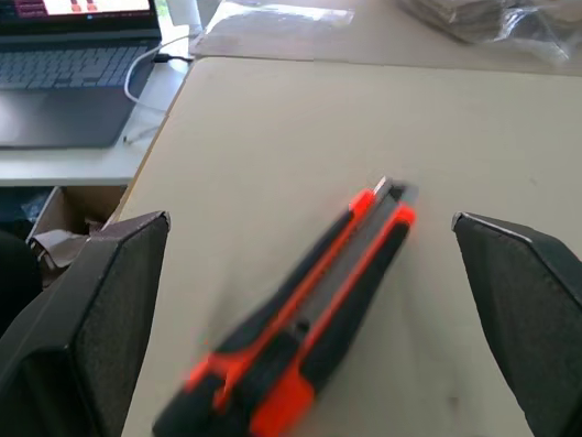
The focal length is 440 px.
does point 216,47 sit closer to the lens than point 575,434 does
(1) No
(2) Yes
1
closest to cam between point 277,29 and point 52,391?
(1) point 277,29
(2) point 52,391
2
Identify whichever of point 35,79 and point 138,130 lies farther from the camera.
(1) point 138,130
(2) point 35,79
2
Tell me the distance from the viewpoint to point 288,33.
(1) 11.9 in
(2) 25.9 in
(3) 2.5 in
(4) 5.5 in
1
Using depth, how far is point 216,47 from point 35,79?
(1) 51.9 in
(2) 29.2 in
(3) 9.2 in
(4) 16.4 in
4
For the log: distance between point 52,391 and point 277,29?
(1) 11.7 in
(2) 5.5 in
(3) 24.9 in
1
